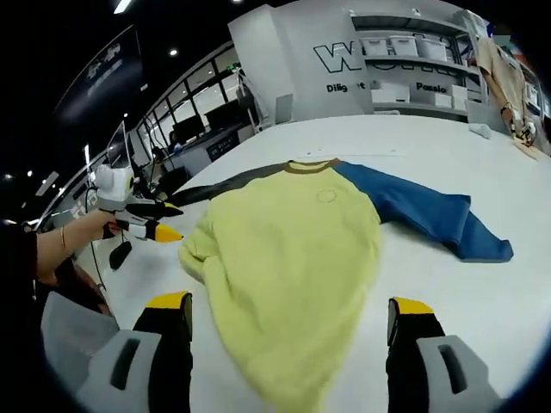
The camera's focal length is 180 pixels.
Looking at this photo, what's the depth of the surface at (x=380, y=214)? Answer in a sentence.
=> Seen from the camera, the surface at (x=380, y=214) lies at a depth of 22.0 cm.
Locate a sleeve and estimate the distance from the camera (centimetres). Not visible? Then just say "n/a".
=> (x=430, y=215), 18.4 cm
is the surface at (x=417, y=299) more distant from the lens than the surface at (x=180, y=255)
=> no
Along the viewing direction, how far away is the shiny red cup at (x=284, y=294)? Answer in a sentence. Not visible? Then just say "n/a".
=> n/a
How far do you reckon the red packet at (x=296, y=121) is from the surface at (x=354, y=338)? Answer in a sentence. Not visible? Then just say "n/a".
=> n/a
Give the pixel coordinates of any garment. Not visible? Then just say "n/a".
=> (x=293, y=258)
